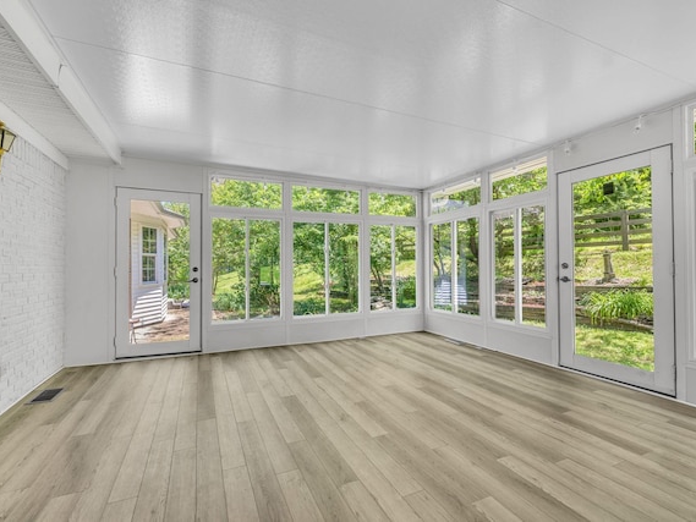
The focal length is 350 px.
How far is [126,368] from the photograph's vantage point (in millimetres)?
4125

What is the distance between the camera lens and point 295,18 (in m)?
2.01

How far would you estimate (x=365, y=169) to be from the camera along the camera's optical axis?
16.7 ft

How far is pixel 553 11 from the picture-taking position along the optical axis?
196 centimetres

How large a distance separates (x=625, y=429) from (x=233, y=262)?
4601 millimetres

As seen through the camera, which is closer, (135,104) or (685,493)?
(685,493)

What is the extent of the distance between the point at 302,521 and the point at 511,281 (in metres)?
4.10

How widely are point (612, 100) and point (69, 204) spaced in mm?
5874

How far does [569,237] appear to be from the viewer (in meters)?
3.98

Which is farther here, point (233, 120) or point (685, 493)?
point (233, 120)

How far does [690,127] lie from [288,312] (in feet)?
16.2

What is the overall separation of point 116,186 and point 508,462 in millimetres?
5051

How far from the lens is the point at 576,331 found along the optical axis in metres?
3.95

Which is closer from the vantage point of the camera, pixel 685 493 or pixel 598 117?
pixel 685 493

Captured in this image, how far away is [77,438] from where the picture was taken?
245 centimetres

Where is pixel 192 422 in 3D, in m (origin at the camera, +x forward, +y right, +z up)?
(2.70, -1.22, -1.26)

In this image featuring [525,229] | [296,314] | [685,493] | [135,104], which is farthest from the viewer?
[296,314]

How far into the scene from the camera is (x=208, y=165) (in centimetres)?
482

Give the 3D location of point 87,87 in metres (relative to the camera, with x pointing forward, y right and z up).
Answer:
(2.75, -2.08, 1.39)

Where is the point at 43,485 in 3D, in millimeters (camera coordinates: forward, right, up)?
(1910, -1691, -1249)

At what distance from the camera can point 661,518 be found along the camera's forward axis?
1637 mm

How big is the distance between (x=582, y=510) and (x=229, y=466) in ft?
6.26

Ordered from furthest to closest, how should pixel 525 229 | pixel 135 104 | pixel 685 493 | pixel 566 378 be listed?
1. pixel 525 229
2. pixel 566 378
3. pixel 135 104
4. pixel 685 493
